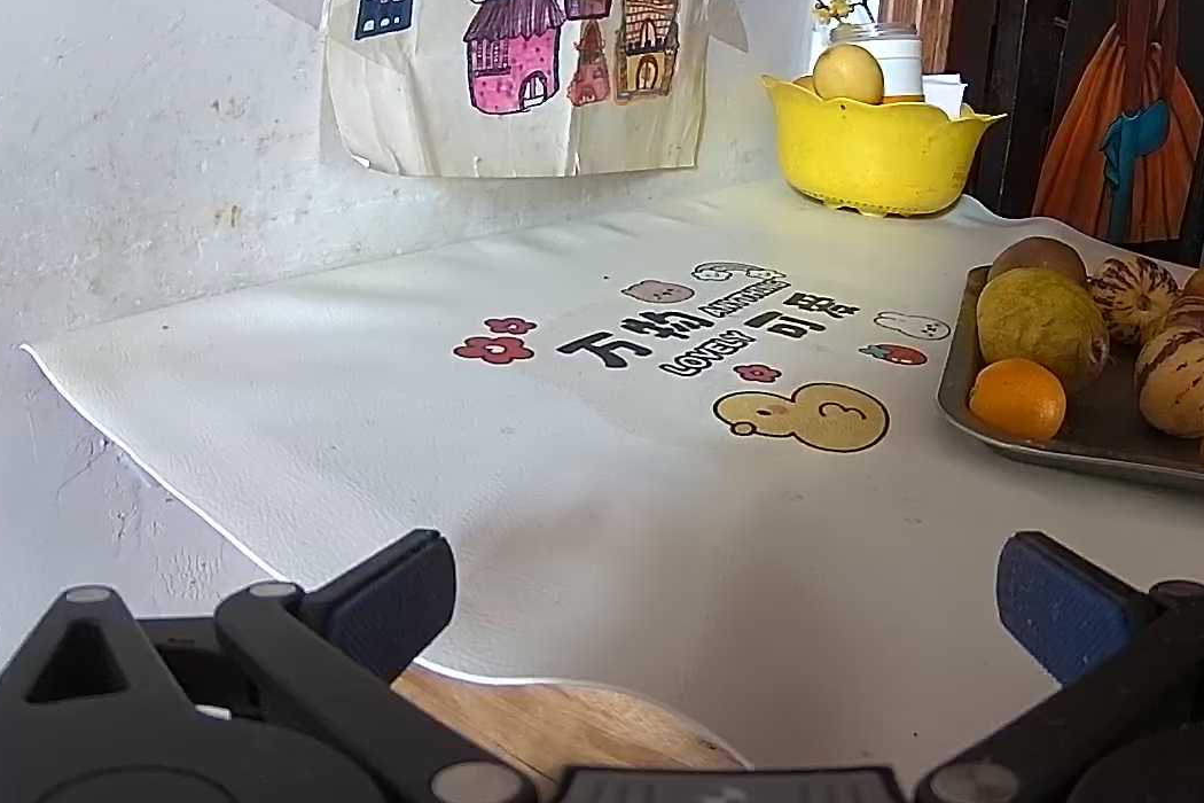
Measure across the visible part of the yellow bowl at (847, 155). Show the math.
Physical span ≈ 16.5 cm
Edges: (778, 138), (969, 170)
Span in pixels = sqrt((969 - 778)^2 + (170 - 138)^2) = 194 px
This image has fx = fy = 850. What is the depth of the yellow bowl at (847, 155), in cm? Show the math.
Distance = focal length * physical span / span in pixels = 850 * 16.5 / 194 = 72.3 cm
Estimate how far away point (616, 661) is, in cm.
17.1
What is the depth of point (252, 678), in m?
0.07
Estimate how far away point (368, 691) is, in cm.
7.1
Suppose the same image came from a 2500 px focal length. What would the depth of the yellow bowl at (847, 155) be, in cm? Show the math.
Distance = focal length * physical span / span in pixels = 2500 * 16.5 / 194 = 212.6 cm
